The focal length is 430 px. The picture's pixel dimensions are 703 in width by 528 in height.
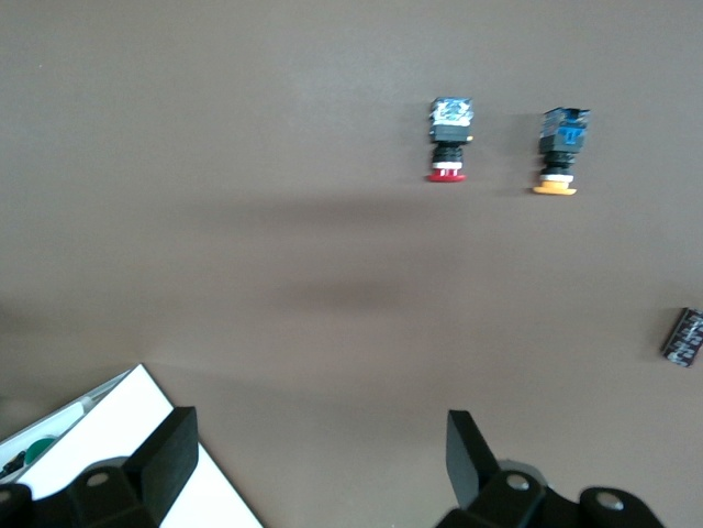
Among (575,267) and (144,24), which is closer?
(144,24)

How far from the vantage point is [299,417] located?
1.742 feet

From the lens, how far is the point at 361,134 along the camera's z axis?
17.12 inches

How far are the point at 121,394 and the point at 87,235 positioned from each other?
179 mm

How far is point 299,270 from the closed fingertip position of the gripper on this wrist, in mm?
322

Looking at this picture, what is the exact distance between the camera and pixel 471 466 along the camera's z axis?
4.57 inches

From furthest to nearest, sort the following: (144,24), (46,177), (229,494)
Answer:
(229,494), (46,177), (144,24)

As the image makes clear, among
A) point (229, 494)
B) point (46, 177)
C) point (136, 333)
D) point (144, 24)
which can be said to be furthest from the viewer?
point (229, 494)

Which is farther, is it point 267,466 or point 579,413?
point 267,466

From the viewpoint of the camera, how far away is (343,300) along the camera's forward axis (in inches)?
19.13

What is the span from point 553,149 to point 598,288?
0.18m

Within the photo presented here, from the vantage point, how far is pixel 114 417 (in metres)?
0.43

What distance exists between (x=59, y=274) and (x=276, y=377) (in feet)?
0.91

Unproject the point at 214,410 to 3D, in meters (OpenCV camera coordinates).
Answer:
(-0.175, 0.182, 0.531)

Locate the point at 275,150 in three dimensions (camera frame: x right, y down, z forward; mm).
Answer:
(-82, -120, 441)

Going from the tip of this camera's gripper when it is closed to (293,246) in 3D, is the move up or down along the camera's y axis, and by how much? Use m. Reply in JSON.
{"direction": "up", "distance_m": 0.080}

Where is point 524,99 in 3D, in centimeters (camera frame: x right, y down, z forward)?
(17.0, -16.6, 42.2)

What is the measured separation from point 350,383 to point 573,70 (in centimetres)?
41.2

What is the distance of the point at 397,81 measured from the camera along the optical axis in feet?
1.38

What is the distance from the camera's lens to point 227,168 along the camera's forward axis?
448mm

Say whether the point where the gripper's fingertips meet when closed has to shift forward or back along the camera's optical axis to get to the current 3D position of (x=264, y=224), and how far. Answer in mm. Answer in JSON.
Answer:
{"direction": "forward", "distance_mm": 300}

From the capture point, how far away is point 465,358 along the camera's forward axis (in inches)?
19.78

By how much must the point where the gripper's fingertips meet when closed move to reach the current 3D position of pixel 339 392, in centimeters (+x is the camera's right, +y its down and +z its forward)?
(-0.7, 9.5, 35.6)

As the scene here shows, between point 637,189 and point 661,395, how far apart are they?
0.26m

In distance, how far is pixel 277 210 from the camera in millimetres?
459

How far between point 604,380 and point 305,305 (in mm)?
368

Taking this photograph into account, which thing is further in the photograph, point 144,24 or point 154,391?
point 154,391
